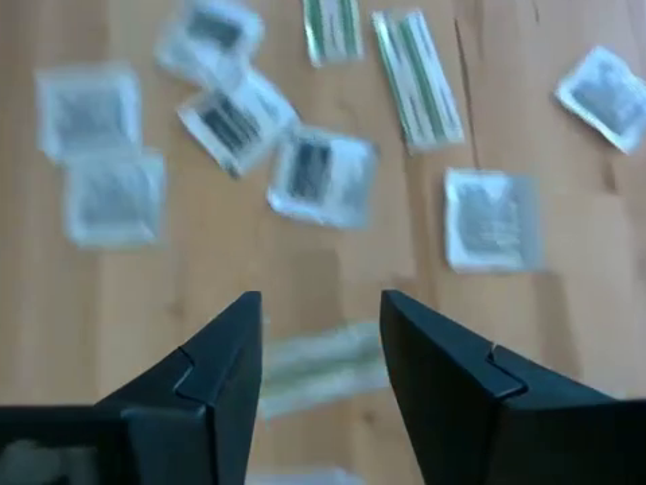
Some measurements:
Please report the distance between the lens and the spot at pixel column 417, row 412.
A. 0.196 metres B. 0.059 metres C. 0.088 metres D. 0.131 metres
C
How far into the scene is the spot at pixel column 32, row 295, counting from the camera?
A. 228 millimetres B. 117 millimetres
A
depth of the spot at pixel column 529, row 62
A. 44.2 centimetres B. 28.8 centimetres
B
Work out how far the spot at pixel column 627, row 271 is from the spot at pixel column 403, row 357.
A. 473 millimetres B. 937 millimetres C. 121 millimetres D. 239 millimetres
D
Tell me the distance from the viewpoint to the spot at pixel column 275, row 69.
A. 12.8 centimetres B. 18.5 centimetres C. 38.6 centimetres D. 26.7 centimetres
D
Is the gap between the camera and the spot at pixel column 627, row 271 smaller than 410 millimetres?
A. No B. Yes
B
